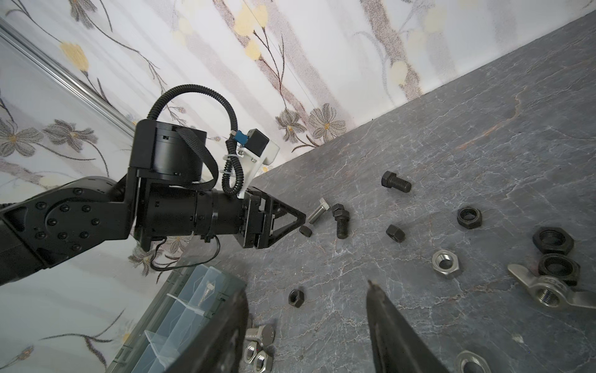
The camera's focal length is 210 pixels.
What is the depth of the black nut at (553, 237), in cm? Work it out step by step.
Real size ≈ 2.2 cm
Edges: (552, 253), (554, 227)
Size in pixels = √((554 - 552)² + (253 - 227)²) = 26 px
Depth = focal length · real size / size in pixels = 210 · 2.2 / 26 = 17.8 cm
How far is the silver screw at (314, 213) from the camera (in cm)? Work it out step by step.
Real size ≈ 4.7 cm
Edges: (308, 220), (326, 202)
Size in pixels = √((326 - 308)² + (220 - 202)²) = 25 px
Depth = focal length · real size / size in pixels = 210 · 4.7 / 25 = 39.5 cm
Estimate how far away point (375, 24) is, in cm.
41.3
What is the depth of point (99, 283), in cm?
59.8
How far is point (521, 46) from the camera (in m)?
0.37
